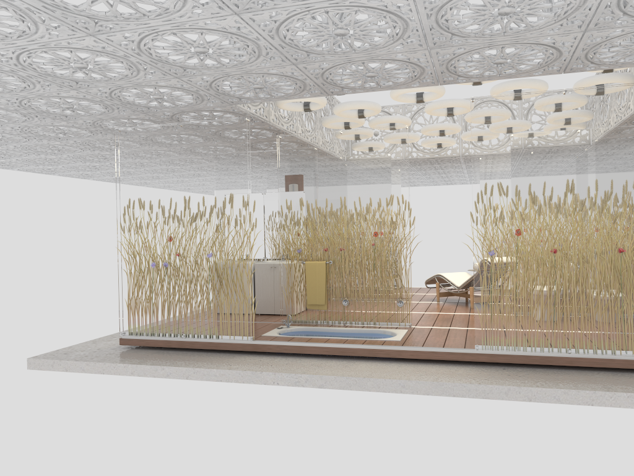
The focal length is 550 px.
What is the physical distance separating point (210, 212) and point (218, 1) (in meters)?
3.20

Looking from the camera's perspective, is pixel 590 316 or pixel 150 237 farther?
pixel 150 237

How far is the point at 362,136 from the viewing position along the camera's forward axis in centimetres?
725

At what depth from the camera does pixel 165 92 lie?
5.94 metres

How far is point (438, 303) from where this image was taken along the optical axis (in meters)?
9.37

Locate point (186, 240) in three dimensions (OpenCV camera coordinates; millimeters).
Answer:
(-1572, 26, 6621)

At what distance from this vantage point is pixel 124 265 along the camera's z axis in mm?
6877

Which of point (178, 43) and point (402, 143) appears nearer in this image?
point (178, 43)

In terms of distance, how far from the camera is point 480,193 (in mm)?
5632

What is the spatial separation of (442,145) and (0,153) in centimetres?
852

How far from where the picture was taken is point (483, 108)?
5612 millimetres

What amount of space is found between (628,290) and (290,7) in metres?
4.08

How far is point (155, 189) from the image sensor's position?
6730 millimetres

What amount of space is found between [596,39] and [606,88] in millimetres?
882

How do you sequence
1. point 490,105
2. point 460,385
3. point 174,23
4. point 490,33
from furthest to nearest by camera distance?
point 490,105
point 460,385
point 490,33
point 174,23

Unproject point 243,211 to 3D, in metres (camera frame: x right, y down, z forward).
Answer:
(-0.86, -0.31, 6.40)

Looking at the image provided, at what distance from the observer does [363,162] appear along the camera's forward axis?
7254 millimetres

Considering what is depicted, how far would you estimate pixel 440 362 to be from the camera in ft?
19.2

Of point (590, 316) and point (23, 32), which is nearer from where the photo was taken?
point (23, 32)

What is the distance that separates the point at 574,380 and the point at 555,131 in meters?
2.39

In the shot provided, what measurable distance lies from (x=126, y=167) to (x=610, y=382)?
5.80 meters

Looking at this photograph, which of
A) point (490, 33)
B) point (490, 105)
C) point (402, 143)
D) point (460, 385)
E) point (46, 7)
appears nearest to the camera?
point (46, 7)

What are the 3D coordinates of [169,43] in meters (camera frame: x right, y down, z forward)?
(-1.18, -1.56, 4.40)
